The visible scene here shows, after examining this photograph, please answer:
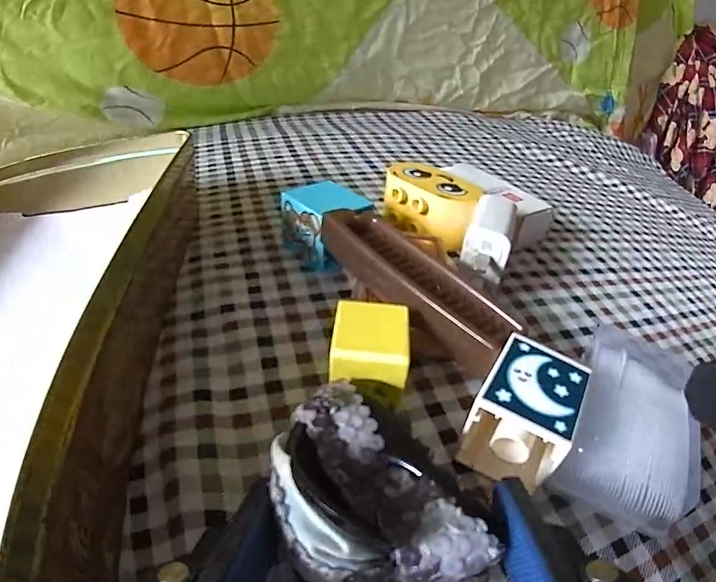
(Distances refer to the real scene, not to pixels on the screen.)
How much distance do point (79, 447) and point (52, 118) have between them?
406mm

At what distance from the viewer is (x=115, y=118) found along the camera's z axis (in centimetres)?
37.7

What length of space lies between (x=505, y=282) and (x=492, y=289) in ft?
0.077

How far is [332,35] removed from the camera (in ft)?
1.327

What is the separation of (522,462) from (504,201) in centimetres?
14.6

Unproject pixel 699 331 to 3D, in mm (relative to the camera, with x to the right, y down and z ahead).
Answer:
(210, 15, 214)

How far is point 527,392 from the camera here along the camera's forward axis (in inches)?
4.85

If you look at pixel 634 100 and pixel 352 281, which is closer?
pixel 352 281

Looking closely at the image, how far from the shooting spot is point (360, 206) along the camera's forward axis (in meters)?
0.215

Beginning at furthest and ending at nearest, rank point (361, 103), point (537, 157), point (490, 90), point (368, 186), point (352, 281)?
point (490, 90) → point (361, 103) → point (537, 157) → point (368, 186) → point (352, 281)

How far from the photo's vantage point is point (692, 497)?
103 millimetres

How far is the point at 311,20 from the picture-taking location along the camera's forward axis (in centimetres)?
38.5

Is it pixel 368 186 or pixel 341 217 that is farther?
pixel 368 186

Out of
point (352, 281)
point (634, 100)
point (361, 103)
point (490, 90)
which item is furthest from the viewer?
point (634, 100)

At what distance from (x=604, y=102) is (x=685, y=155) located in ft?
0.701

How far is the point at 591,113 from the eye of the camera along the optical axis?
1.915 feet

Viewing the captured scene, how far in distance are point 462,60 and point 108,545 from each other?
55.3cm

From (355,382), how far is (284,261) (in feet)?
0.351

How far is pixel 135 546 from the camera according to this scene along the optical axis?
4.08 inches

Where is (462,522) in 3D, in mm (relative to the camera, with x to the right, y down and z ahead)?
(23, 51, 87)

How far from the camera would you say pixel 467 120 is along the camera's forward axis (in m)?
0.499

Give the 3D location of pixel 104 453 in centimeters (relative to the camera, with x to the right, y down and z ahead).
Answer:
(-7.6, 4.4, 10.8)

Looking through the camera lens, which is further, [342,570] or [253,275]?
[253,275]
